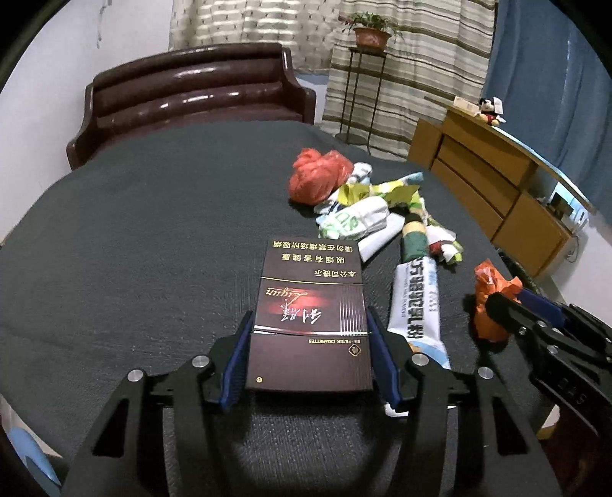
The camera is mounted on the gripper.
> The dark cigarette box @ (309, 337) width? No need to be exact.
0.05 m.
> Next, the distance between the dark cigarette box @ (309, 337) and the orange bag @ (489, 282). No need to be exact.
0.13 m.
> Camera distance of the orange bag @ (489, 282)? No need to be exact.
0.12 m.
